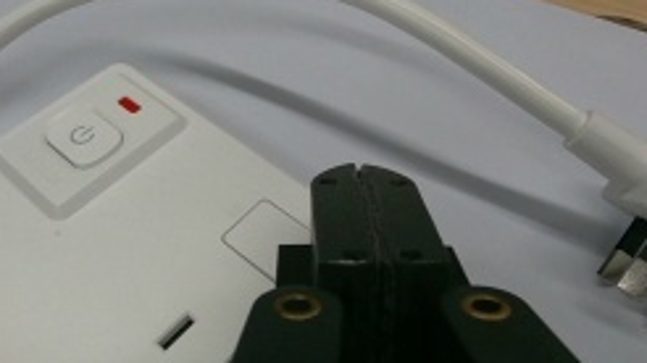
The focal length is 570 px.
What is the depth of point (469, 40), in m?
0.131
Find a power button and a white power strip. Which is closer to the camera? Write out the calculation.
Power button: pixel (82, 135), depth ≈ 13.4 cm
White power strip: pixel (14, 293), depth ≈ 11.1 cm
Compare the depths: 11.1 < 13.4
Answer: white power strip
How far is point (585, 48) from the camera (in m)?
0.195
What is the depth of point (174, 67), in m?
0.188
